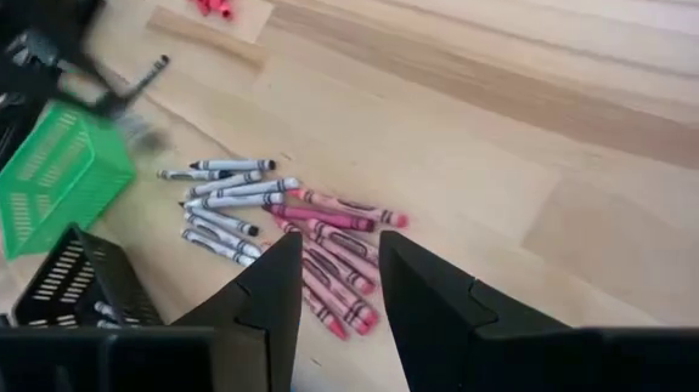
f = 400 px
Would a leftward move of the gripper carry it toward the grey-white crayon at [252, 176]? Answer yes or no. yes
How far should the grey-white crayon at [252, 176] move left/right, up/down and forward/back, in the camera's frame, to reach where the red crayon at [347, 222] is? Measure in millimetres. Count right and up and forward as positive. (71, -31, -54)
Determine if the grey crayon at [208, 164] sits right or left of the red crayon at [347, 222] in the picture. left
